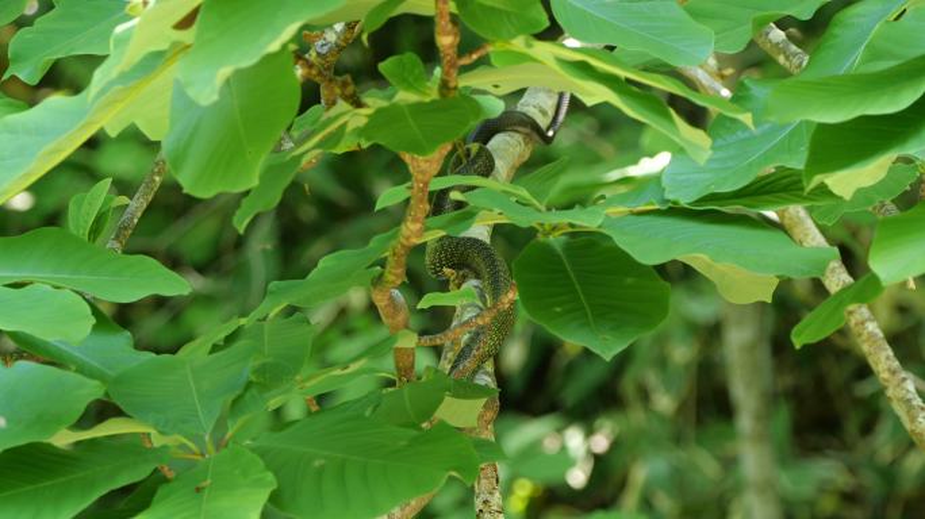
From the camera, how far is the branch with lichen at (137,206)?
85.6 inches from the camera.

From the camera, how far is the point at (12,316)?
60.8 inches from the camera.

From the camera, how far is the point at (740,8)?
68.9 inches from the camera.

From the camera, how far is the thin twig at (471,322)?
70.3 inches from the camera.

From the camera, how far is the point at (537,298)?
64.4 inches from the camera.

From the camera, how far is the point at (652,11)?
60.3 inches from the camera.

